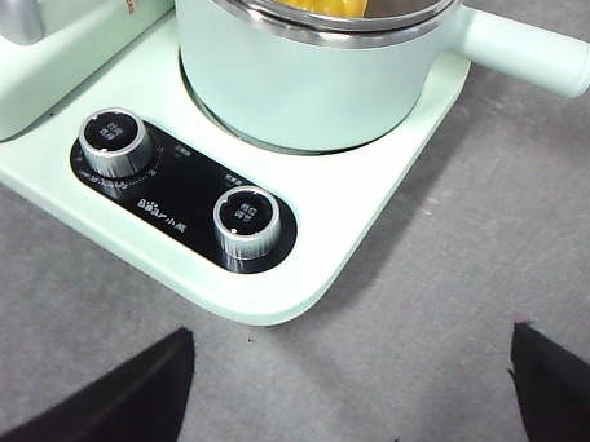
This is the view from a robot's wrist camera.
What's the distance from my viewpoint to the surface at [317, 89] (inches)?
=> It's 11 inches away.
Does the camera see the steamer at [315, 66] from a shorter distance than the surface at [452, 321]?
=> yes
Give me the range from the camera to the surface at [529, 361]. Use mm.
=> Depth: 105 millimeters.
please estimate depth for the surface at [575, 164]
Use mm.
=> The surface at [575, 164] sits about 411 millimeters away.
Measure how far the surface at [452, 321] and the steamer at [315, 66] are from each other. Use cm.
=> About 18 centimeters apart.
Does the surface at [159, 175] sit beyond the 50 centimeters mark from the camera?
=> no
